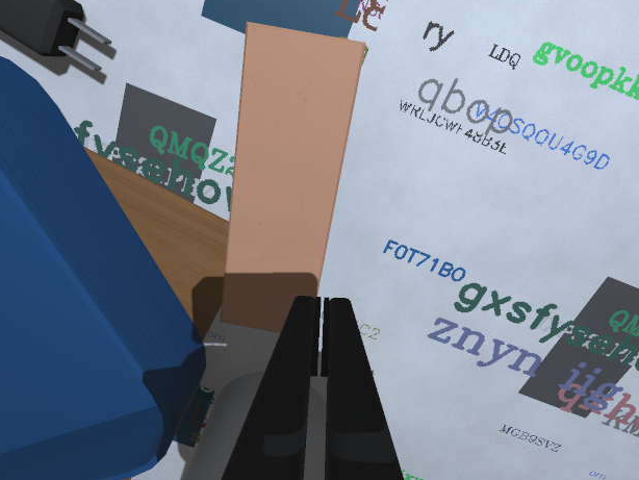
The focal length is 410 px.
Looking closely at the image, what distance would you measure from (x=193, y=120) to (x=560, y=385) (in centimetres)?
25.1

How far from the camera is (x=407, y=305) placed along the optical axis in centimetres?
22.6

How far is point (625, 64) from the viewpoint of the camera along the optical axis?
174 mm

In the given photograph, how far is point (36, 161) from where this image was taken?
17.3 cm

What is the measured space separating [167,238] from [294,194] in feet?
0.280

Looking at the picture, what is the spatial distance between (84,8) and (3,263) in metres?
0.148

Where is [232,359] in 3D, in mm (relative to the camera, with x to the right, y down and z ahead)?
(-54, 74, 250)

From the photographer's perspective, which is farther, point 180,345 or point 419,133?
point 180,345

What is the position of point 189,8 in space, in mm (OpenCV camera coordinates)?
(-57, -102, 177)

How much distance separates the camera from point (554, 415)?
0.248 meters

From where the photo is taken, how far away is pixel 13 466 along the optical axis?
0.883 feet

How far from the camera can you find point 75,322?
242 mm

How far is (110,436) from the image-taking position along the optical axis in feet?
0.830

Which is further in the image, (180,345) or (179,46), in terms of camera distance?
(180,345)

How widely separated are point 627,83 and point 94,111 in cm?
24.4

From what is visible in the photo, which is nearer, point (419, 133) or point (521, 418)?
point (419, 133)

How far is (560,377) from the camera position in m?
0.237
